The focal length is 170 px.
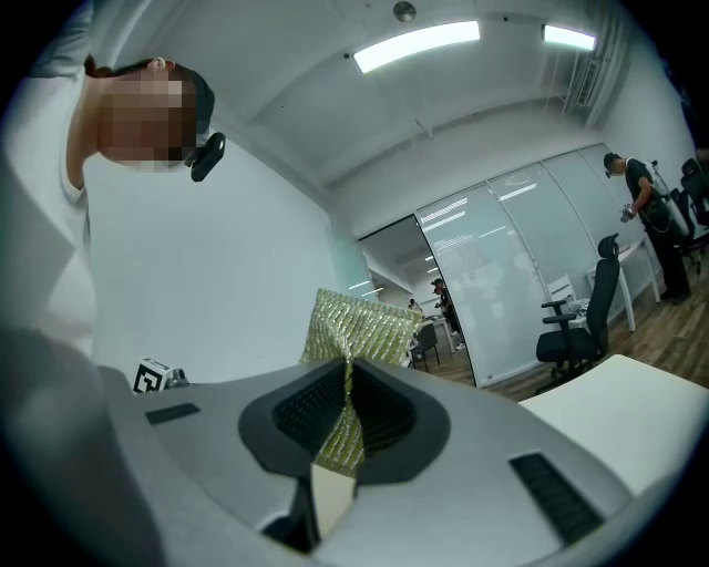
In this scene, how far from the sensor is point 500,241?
5.397 ft

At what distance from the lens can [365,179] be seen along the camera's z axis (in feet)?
8.71

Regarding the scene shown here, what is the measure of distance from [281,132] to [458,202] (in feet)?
8.23

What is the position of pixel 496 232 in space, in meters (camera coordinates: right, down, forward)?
(1.817, -0.581, 1.672)

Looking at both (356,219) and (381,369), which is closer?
(381,369)

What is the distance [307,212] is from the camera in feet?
5.29

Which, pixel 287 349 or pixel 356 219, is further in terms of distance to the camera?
pixel 356 219

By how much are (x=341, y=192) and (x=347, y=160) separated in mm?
631

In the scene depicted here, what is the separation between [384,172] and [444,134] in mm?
1260

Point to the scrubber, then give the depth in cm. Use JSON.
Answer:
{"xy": [360, 326], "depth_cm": 11.9}

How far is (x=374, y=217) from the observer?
2.46 m

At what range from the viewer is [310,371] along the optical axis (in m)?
0.09

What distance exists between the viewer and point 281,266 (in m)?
1.04

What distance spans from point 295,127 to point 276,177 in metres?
1.05

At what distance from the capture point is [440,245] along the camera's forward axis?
199.7cm

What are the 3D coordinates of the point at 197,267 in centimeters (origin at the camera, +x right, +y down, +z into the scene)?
(-65.8, -4.6, 56.1)

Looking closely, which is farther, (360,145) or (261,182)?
(360,145)

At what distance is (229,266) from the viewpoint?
2.334ft
